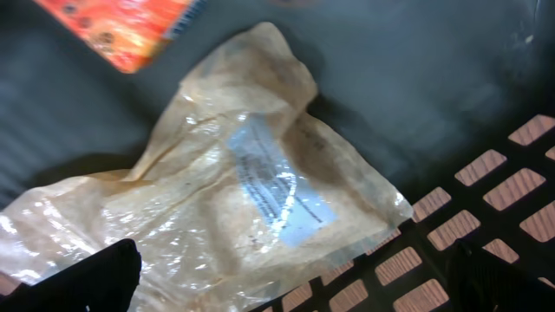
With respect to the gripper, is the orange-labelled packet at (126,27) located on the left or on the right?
left
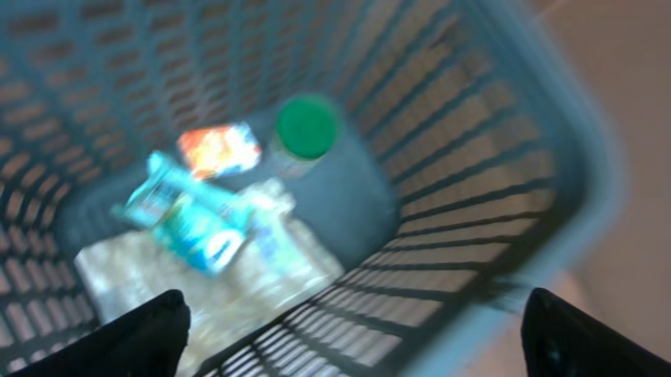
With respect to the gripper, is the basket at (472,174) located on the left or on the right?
right
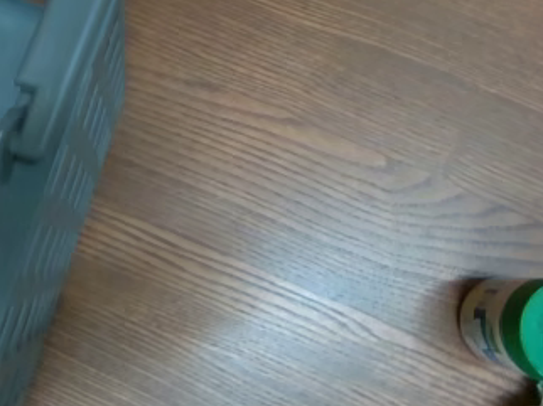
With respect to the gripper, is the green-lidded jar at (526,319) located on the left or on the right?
right
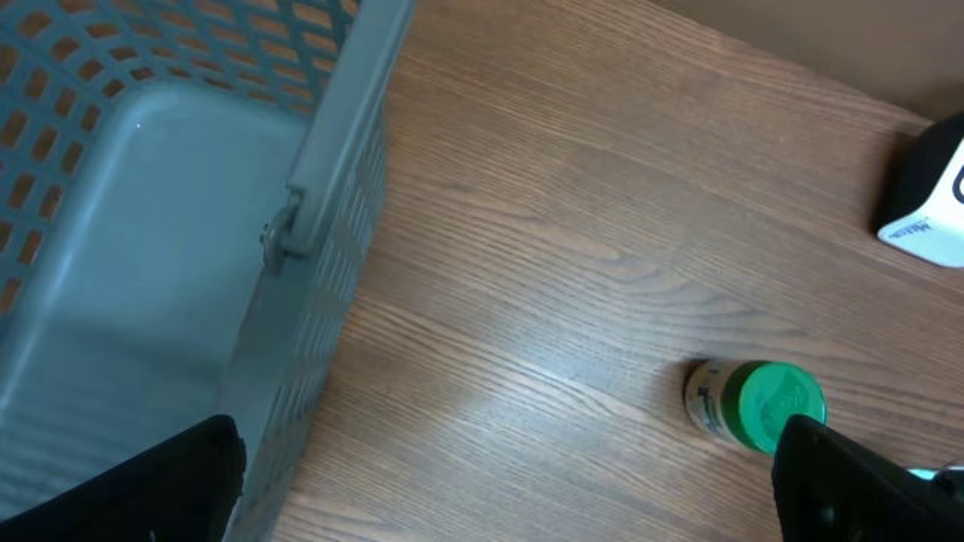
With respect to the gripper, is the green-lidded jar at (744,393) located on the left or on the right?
right
